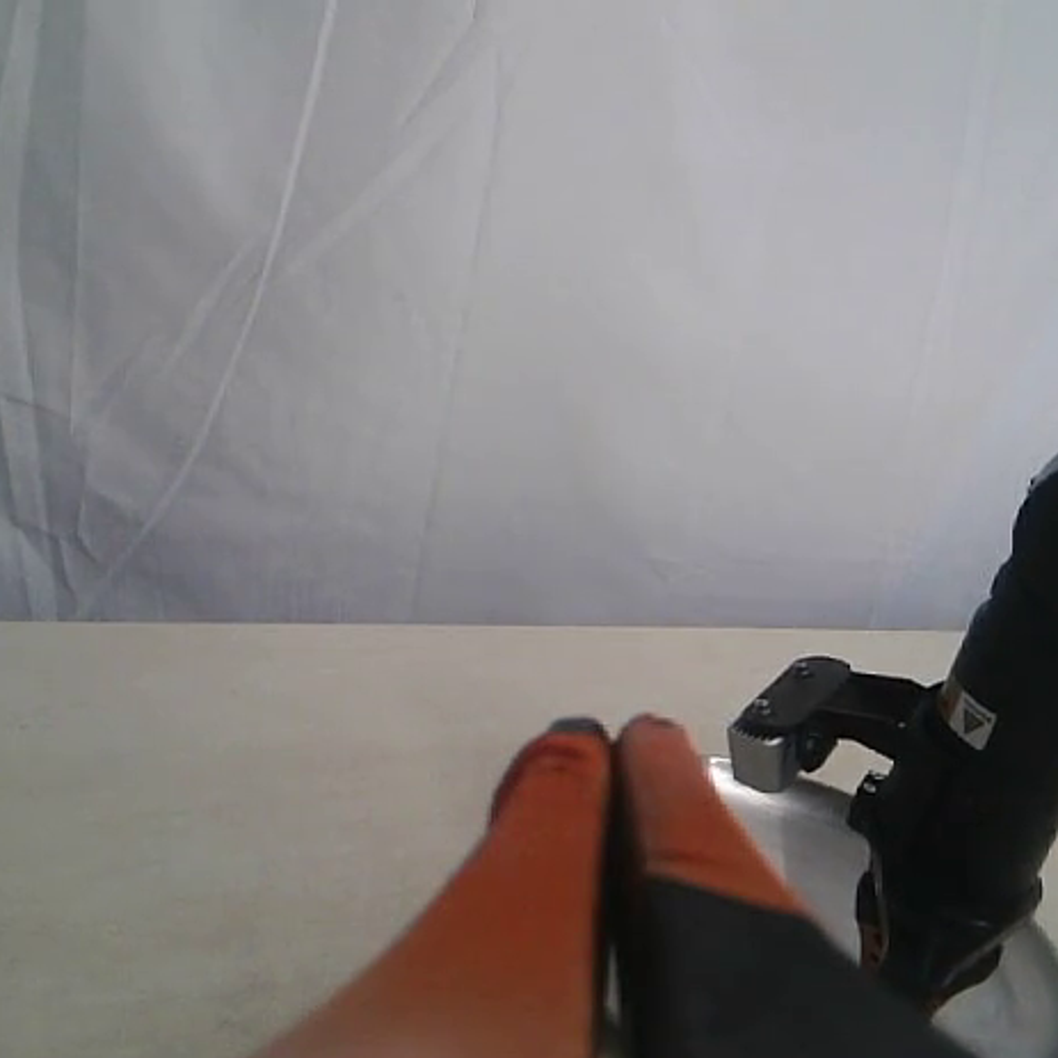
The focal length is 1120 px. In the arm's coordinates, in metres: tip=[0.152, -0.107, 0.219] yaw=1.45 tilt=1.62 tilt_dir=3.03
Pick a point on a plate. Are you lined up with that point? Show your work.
Plate: at (1056, 1031)
Going straight down, the gripper lands: below the image
Gap right in the image ≈ 0.246 m
Gap up in the image ≈ 0.269 m
Image right, in the arm's axes = (cos(yaw), sin(yaw)) = (cos(1.45), sin(1.45)) = (0.121, 0.993)
Image up, in the arm's axes = (-sin(yaw), cos(yaw)) = (-0.993, 0.121)
Move = gap right × image right + gap up × image up = 0.246 × (0.121, 0.993) + 0.269 × (-0.993, 0.121) = (-0.237, 0.277) m
Goal = tip + move = (0.152, -0.107) + (-0.237, 0.277) = (-0.085, 0.170) m
Distance to move = √((-0.237)² + 0.277²) = 0.365 m
Lined up (within 0.02 m)? 0.365 ≥ 0.02, so no
